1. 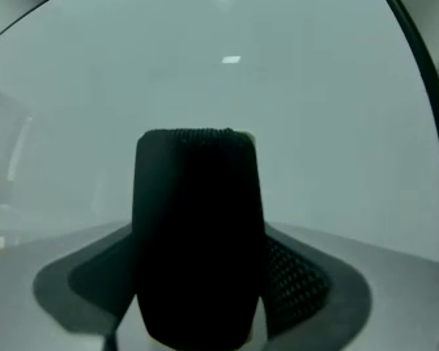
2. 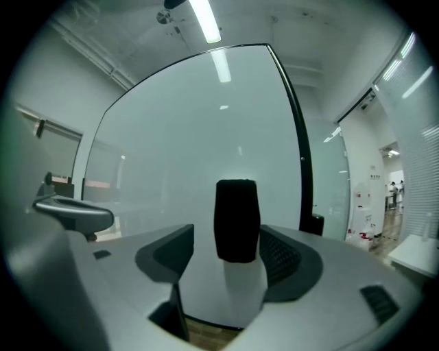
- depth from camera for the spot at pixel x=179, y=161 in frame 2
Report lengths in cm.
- Looks like 19.3 centimeters.
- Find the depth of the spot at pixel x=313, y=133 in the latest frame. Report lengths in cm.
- Its depth is about 14.2 centimeters.
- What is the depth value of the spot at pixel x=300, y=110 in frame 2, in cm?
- 15.2 centimeters, roughly.
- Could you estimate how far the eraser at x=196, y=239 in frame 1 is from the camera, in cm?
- Depth: 8.0 centimeters.
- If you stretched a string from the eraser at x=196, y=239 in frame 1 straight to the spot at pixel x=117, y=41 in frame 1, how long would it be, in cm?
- It's about 23.1 centimeters.
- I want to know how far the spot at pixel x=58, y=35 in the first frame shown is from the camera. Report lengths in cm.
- I'd estimate 21.5 centimeters.
